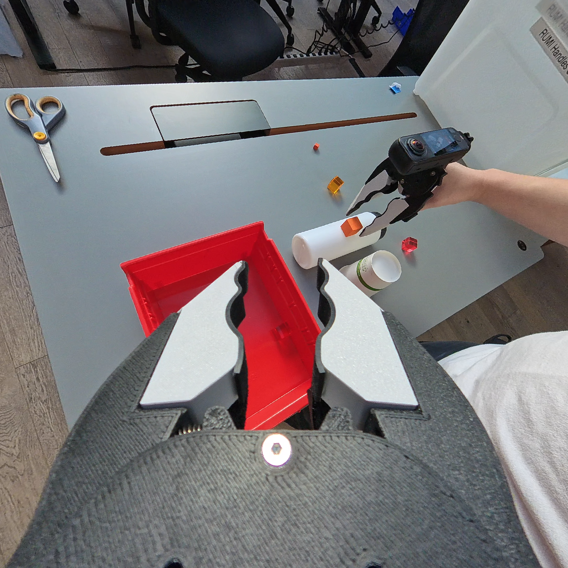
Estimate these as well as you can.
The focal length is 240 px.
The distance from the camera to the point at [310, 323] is 37.0 centimeters.
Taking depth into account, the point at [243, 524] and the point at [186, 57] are 162.3 centimeters apart.
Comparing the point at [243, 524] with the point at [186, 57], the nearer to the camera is the point at [243, 524].
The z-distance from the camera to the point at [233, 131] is 56.1 centimeters.
